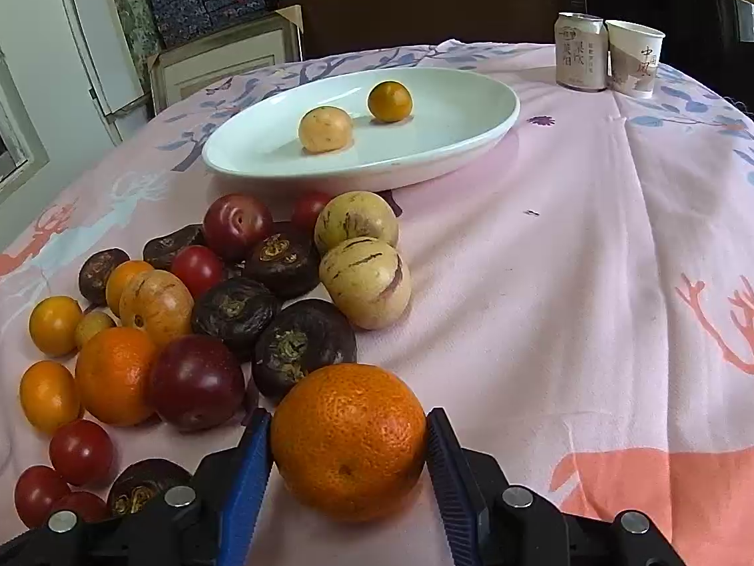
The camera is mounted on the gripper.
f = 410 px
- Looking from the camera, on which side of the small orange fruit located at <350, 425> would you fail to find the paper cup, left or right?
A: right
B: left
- B
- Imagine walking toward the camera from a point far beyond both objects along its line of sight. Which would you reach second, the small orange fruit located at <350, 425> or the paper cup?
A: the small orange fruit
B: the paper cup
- A
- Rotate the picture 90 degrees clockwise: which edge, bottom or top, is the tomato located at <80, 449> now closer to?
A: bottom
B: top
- B
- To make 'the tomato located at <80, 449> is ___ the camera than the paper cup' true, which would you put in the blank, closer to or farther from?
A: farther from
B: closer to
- B
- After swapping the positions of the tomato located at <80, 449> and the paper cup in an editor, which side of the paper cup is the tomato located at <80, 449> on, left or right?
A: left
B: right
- B
